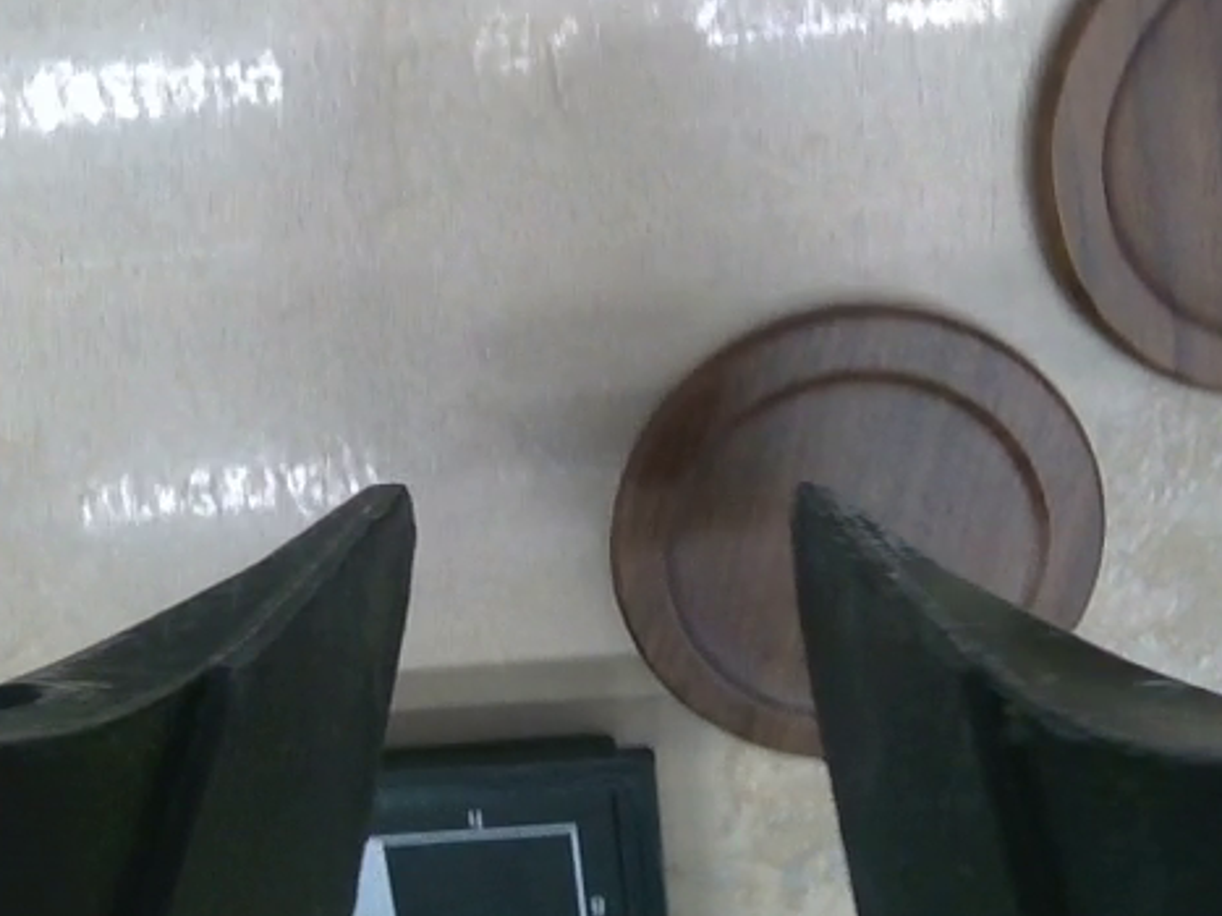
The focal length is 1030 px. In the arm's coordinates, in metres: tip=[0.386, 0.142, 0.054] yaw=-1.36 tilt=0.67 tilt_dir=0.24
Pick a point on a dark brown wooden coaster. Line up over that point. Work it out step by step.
Dark brown wooden coaster: pixel (898, 409)
Where the gripper would land: (608, 436)
Error right in the picture ≈ 0.053 m
Error up in the picture ≈ 0.005 m
Picture right, in the arm's axes = (cos(yaw), sin(yaw)) = (cos(-1.36), sin(-1.36)) = (0.209, -0.978)
Picture up, in the arm's axes = (-sin(yaw), cos(yaw)) = (0.978, 0.209)
Move = error right × picture right + error up × picture up = 0.053 × (0.209, -0.978) + 0.005 × (0.978, 0.209) = (0.016, -0.051) m
Target = tip + move = (0.386, 0.142) + (0.016, -0.051) = (0.402, 0.091) m
Distance to move = √(0.016² + (-0.051)²) = 0.053 m
Lined up before moving (within 0.02 m)? 0.053 ≥ 0.02, so no
